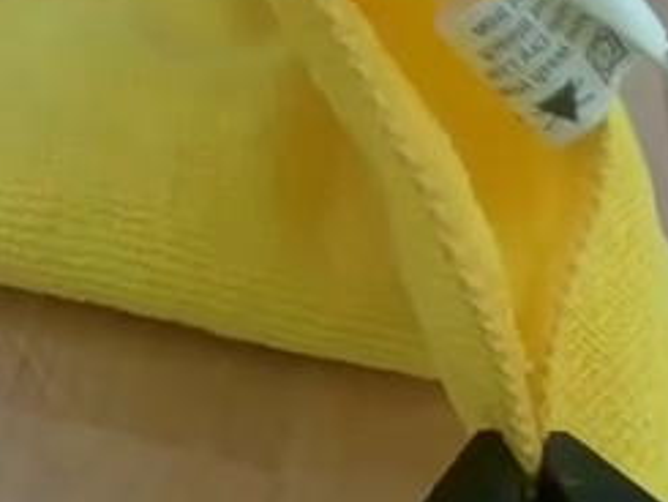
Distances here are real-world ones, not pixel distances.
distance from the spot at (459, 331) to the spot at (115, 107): 0.073 m.
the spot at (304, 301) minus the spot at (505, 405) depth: 0.037 m.
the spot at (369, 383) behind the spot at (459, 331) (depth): 0.035 m.
